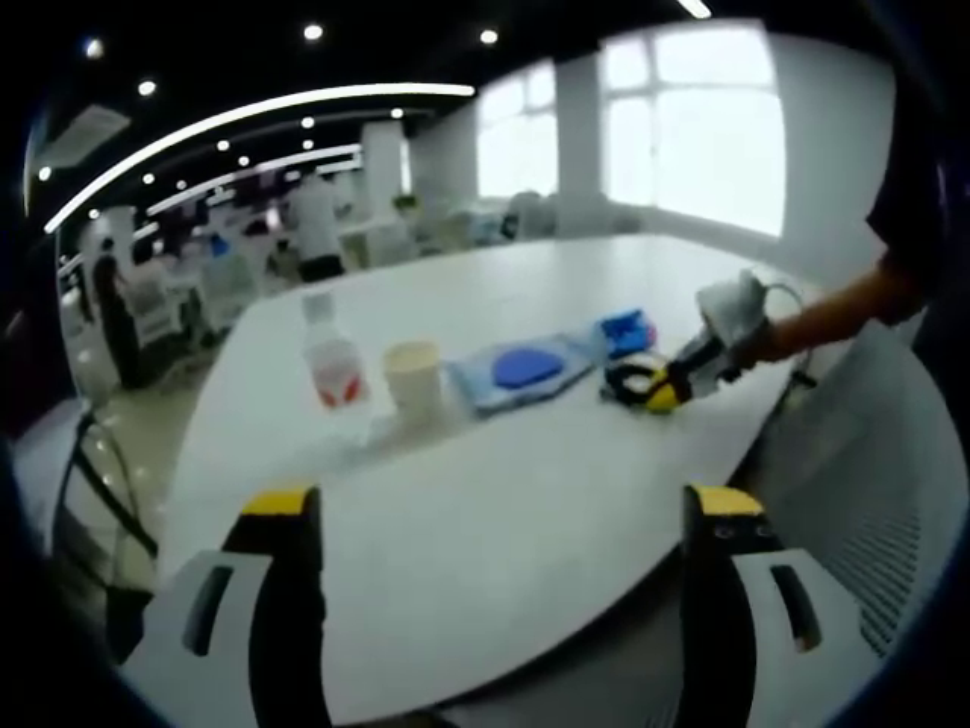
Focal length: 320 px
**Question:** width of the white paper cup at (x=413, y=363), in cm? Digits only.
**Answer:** 5.6

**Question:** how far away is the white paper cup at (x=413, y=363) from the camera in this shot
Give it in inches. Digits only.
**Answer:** 13.5

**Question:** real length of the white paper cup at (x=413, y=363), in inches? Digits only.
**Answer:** 3.8

